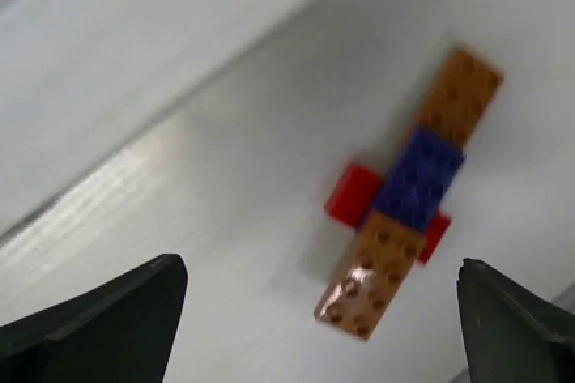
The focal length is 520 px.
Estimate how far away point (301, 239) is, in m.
0.288
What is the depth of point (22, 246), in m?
0.262
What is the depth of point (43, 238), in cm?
26.3
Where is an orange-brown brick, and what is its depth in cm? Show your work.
Location: (386, 249)
Endpoints: (339, 327), (399, 225)
Size in the image = √((399 - 339)² + (327 - 225)²) = 118 px
Physical size ≈ 6.0 cm
Distance = focal length × physical size / size in the image = 520 × 6.0 / 118 = 26.4 cm
